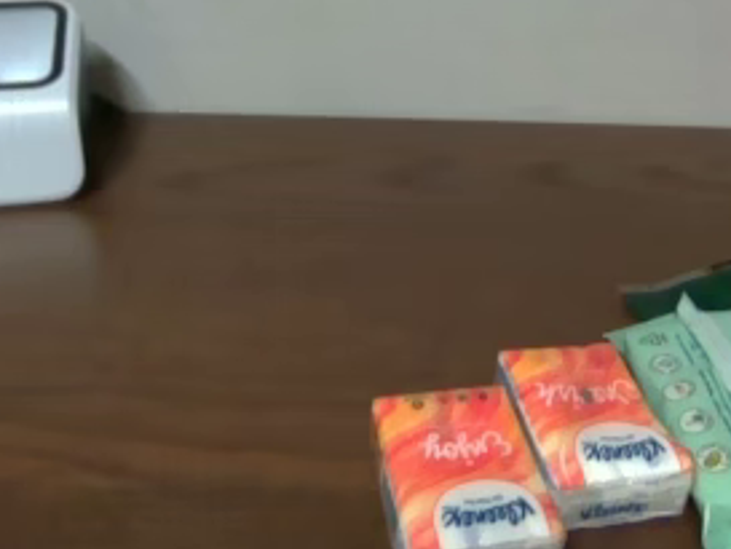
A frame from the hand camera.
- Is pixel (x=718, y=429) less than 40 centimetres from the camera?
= Yes.
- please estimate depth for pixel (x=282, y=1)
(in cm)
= 58.1
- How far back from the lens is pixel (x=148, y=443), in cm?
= 34.9
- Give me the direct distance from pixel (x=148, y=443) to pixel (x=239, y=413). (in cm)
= 3.8
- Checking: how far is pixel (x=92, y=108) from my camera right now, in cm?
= 63.1
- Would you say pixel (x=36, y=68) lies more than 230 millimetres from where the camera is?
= Yes.
